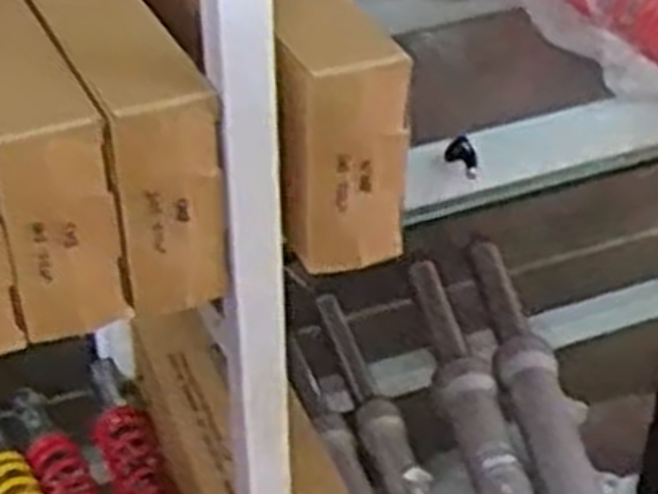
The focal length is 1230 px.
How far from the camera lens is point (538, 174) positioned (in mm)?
729

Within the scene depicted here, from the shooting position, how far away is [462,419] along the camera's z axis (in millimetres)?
991

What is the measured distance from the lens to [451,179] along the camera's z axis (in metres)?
0.71

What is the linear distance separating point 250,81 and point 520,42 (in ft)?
1.40

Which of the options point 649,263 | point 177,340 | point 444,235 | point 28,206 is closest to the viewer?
point 28,206

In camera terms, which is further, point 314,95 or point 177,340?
point 177,340

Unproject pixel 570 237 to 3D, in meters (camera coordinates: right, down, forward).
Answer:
(0.232, -0.008, 1.214)

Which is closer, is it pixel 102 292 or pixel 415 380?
pixel 102 292

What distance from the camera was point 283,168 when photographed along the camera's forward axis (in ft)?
1.91

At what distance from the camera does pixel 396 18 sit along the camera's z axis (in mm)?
906

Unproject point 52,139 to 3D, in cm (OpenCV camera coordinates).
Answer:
(-11.8, -4.6, 52.3)

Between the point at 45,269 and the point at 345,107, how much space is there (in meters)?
0.16

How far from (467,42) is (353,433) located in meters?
0.32

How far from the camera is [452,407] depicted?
996 mm

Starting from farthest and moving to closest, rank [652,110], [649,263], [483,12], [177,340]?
1. [649,263]
2. [177,340]
3. [483,12]
4. [652,110]

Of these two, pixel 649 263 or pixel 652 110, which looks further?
pixel 649 263

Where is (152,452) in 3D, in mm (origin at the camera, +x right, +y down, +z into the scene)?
(-145, 168, 988)

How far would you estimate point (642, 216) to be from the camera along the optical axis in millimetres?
1239

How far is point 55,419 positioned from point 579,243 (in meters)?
0.54

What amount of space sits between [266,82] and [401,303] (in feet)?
2.08

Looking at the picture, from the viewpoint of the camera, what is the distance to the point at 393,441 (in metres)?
0.99

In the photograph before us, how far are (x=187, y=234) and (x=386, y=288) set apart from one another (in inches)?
22.98

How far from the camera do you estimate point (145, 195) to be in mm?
558
